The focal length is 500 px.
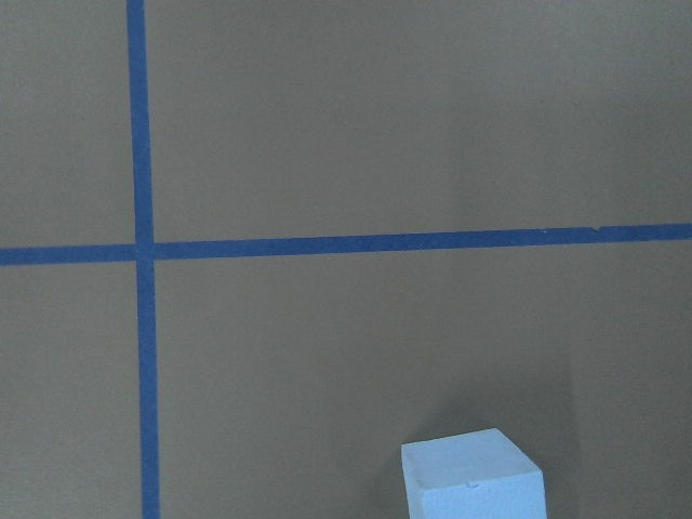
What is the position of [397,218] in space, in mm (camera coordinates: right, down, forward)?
(31, -26, 300)

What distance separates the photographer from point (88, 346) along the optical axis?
0.945 feet

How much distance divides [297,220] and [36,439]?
0.196 meters

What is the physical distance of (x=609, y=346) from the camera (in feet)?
1.012

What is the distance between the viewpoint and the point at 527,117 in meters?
0.305

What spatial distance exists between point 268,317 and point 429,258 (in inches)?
4.01

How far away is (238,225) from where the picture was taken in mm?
294

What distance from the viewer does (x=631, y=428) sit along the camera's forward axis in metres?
0.310

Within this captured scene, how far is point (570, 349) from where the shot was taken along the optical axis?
30.7 centimetres

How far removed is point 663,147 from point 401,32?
0.580ft

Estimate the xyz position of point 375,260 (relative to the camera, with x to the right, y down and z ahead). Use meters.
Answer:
(0.018, -0.001, 0.299)

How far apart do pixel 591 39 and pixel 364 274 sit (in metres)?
0.201

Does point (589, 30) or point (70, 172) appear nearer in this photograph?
point (70, 172)

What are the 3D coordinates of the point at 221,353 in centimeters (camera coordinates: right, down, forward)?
(-7.3, 5.3, 29.3)

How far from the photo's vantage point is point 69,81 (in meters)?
0.287

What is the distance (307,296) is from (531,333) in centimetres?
13.8

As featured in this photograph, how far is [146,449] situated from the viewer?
29.0 centimetres

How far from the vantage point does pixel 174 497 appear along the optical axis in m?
0.291

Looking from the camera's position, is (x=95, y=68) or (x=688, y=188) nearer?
(x=95, y=68)

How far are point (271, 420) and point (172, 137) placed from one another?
6.88 inches

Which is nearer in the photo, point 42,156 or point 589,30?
point 42,156
